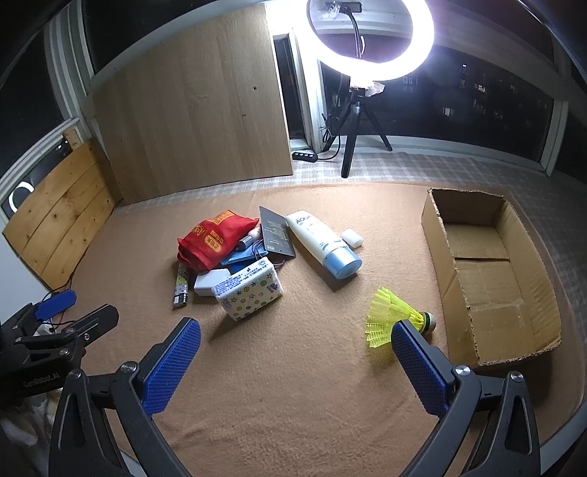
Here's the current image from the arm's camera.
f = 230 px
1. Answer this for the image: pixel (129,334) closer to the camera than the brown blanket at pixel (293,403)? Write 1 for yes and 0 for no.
0
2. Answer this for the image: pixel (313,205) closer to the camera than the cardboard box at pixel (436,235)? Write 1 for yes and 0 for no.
0
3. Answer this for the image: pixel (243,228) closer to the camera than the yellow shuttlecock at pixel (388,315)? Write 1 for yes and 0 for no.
0
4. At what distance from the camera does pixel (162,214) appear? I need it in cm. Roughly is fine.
49 cm
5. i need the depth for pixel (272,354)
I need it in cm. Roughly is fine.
24 cm
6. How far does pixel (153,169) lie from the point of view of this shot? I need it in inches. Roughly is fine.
19 in
